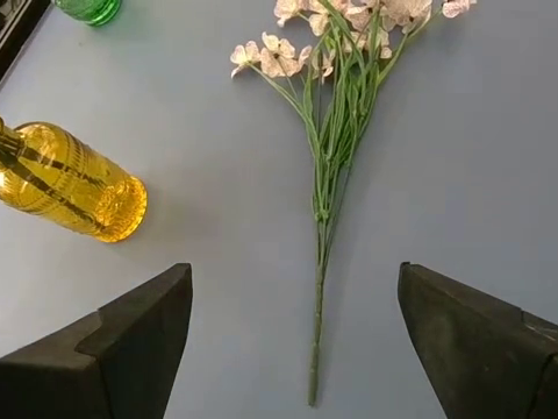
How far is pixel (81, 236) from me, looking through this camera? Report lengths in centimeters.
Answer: 33.0 centimeters
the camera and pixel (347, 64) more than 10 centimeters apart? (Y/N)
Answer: Y
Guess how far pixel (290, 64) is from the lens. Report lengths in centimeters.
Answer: 28.4 centimeters
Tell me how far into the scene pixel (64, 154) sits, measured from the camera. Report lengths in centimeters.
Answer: 24.6 centimeters
